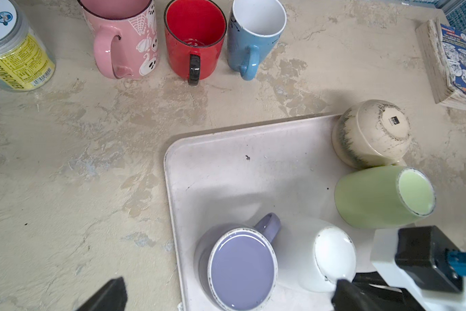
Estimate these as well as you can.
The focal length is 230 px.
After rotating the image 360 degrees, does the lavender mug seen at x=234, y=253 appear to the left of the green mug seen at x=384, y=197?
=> Yes
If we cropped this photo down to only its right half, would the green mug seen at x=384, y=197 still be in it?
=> Yes
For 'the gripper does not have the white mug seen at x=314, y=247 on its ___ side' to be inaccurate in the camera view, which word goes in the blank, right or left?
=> Right
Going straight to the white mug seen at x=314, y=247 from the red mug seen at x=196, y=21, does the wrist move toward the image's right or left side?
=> Right
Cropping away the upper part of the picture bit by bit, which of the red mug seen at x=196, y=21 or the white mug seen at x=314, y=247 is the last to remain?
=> The white mug
